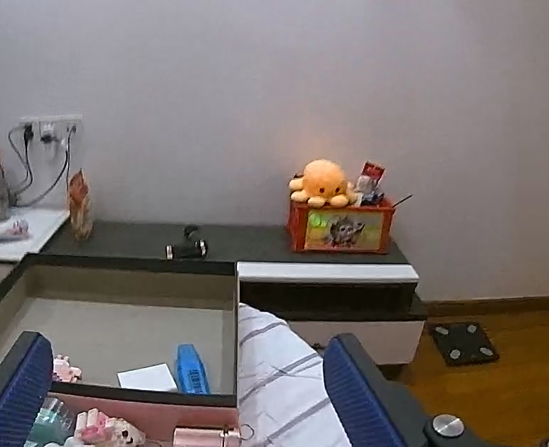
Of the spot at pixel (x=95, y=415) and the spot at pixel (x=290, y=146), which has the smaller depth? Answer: The spot at pixel (x=95, y=415), it seems.
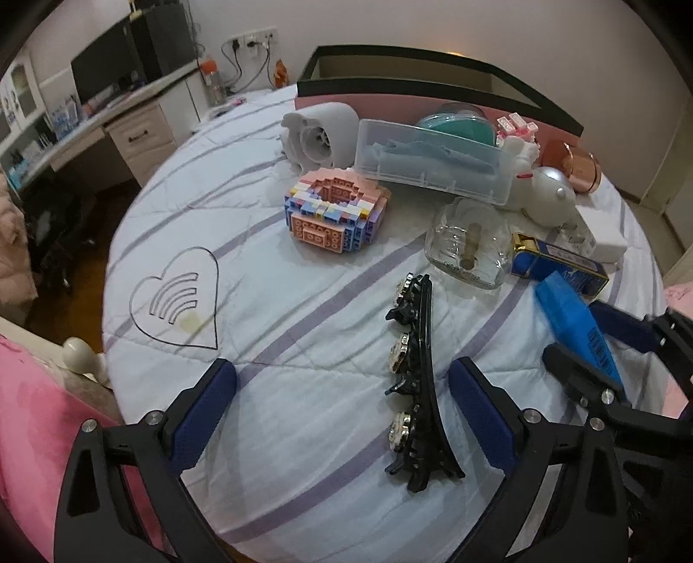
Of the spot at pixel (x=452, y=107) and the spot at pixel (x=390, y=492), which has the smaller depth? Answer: The spot at pixel (x=390, y=492), it seems.
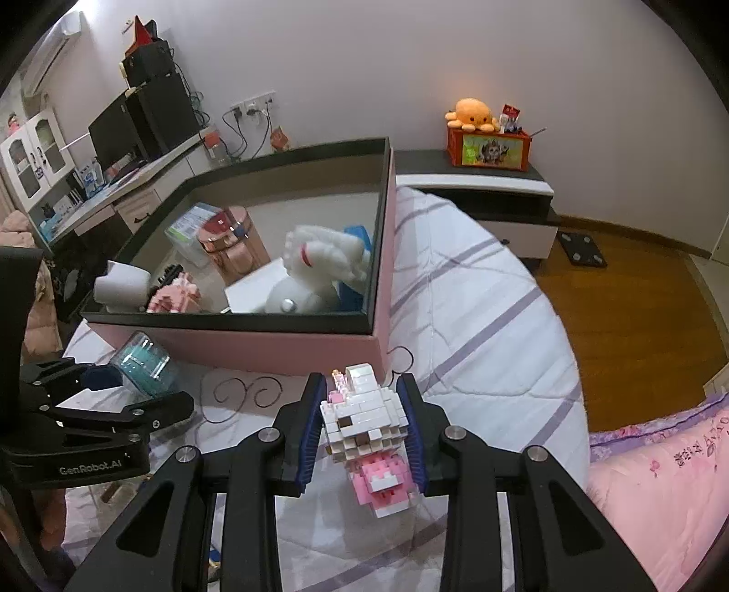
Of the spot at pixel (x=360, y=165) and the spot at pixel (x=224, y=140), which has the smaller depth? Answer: The spot at pixel (x=360, y=165), it seems.
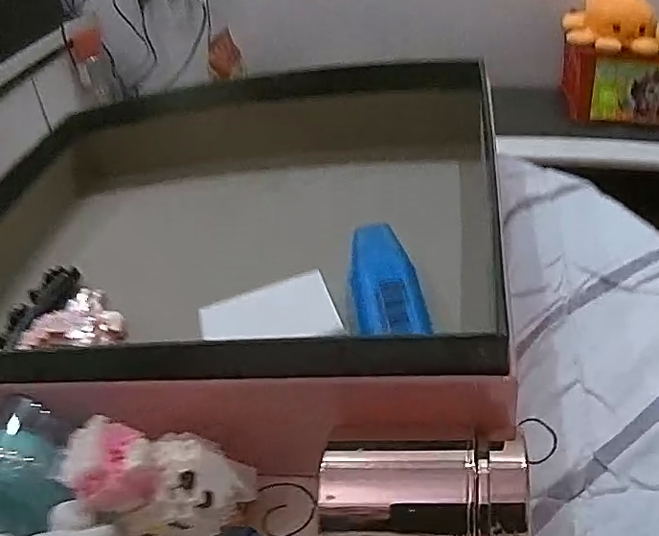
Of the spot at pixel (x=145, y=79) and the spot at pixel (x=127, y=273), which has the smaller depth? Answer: The spot at pixel (x=127, y=273), it seems.
